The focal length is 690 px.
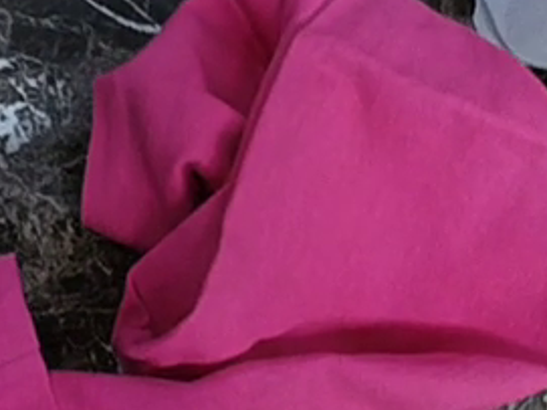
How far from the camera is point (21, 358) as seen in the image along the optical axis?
0.795 feet

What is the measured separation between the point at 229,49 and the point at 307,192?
3.25 inches

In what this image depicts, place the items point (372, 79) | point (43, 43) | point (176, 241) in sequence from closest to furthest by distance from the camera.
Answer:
point (176, 241) < point (372, 79) < point (43, 43)

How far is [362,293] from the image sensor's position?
1.084 feet

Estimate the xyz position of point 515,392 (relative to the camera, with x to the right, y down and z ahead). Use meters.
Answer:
(0.115, 0.089, 0.307)

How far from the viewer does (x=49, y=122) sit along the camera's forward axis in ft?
1.10

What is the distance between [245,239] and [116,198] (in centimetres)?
6.9

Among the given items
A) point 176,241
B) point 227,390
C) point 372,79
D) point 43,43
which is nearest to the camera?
point 227,390

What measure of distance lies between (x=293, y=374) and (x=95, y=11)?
23.0 centimetres

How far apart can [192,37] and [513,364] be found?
219mm

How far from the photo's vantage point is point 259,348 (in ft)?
0.95

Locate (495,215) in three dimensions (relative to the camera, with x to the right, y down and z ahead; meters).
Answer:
(0.108, 0.006, 0.325)

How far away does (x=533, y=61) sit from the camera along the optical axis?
1.785 feet

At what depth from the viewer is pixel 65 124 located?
0.34 m

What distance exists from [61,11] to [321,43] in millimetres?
151

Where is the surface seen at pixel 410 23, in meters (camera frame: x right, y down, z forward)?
(0.071, -0.092, 0.341)

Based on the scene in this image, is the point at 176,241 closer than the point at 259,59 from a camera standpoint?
Yes

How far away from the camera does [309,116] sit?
0.30 metres

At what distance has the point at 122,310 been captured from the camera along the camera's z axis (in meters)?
0.30

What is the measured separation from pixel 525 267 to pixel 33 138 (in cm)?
25.2

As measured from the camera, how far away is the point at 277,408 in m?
0.27

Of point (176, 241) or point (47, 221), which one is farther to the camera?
point (47, 221)

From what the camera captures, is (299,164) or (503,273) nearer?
(299,164)
